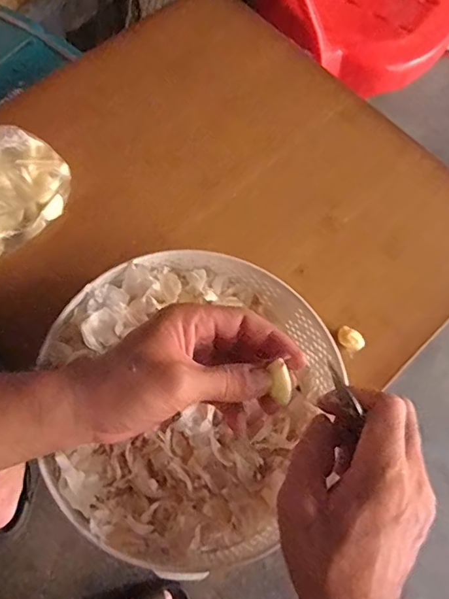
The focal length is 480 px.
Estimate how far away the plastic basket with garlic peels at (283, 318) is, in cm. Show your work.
Opposite edges: (192, 249), (192, 580)
Physical span ≈ 26.3 cm
Apparent span = 580 − 249 = 331 px
Depth = focal length × physical span ÷ apparent span = 480 × 26.3 ÷ 331 = 38.1 cm
